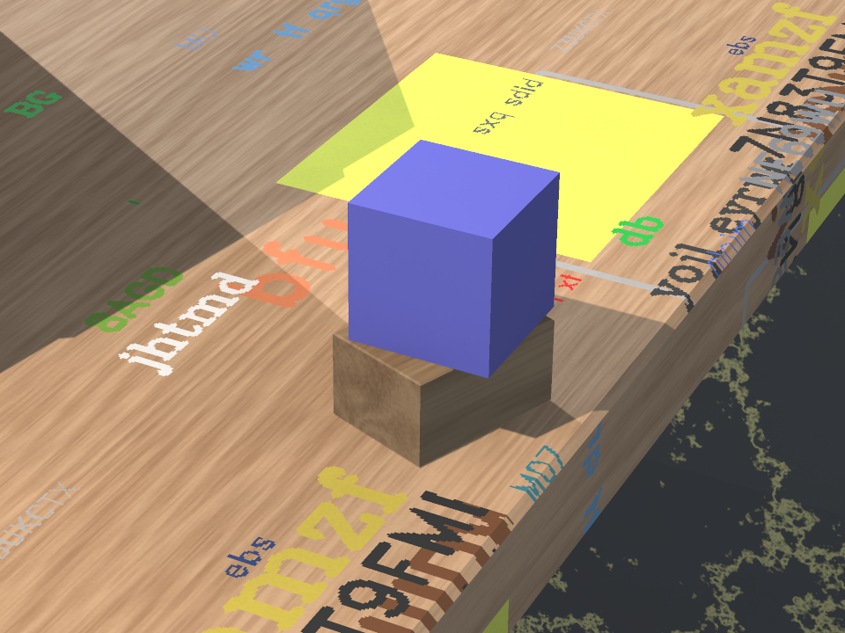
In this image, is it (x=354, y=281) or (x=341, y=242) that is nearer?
(x=354, y=281)

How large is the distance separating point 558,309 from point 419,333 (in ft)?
0.224

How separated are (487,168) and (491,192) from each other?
0.034 ft

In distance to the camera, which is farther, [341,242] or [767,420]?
[767,420]

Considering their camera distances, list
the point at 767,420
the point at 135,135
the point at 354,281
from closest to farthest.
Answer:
the point at 354,281, the point at 135,135, the point at 767,420

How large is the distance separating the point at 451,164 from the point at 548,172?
20mm

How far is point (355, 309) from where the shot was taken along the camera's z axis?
1.534 ft

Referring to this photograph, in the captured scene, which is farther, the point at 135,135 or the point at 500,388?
the point at 135,135

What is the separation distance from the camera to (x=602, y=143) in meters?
0.595

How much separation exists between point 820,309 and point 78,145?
1.408 feet

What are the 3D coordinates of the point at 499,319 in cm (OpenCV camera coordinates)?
(1.5, 0.1, 45.7)

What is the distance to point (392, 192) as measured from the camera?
1.508 feet

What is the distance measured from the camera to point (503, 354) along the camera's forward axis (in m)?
0.464

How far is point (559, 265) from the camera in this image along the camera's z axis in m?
0.540

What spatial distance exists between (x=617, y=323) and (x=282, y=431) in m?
0.085

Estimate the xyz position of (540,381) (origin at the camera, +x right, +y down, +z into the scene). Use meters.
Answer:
(0.025, 0.014, 0.485)

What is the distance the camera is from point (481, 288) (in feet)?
1.477

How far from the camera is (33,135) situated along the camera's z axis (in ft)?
1.956

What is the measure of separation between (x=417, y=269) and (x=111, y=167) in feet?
0.495

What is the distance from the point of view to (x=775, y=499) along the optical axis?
39.05 inches

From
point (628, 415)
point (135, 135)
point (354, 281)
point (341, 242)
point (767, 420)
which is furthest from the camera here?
point (767, 420)

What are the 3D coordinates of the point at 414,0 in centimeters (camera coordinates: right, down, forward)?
(-0.2, -9.3, 67.5)

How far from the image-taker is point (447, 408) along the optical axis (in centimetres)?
46.7
